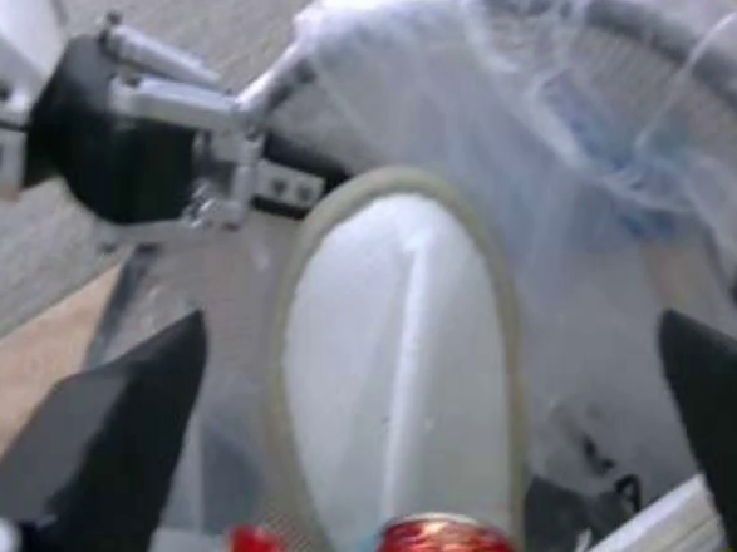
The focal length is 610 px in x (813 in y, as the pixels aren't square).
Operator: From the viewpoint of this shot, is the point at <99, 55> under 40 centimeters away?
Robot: yes
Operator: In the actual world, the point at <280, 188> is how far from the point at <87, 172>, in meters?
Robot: 0.061 meters
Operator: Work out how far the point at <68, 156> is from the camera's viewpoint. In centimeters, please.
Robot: 16.6 centimeters
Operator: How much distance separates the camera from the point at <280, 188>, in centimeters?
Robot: 20.6 centimeters
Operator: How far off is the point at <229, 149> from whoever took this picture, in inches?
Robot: 7.2 inches
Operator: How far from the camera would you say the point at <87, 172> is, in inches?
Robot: 6.5 inches
